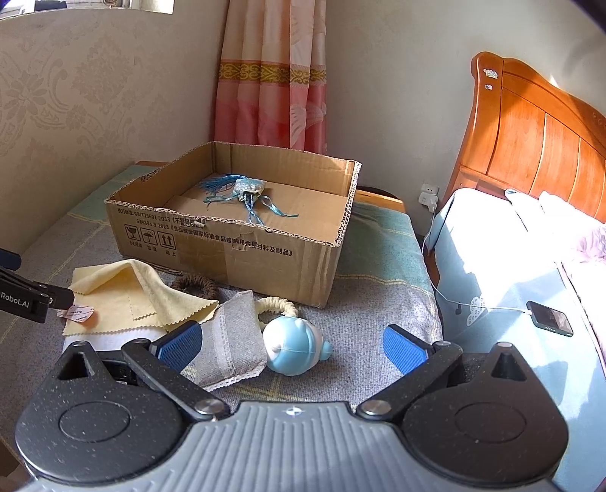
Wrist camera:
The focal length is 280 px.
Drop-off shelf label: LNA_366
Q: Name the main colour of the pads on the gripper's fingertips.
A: The fingertip pads are blue.
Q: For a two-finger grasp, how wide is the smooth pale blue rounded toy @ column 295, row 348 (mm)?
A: 44
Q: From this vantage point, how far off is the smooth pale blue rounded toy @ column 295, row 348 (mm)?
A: 191
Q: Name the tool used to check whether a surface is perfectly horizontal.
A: A spirit level
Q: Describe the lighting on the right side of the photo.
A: Bright light falls on the bed and headboard there, with strong shadows.
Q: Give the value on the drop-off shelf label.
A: LNA_366
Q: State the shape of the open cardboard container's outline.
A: Rectangular
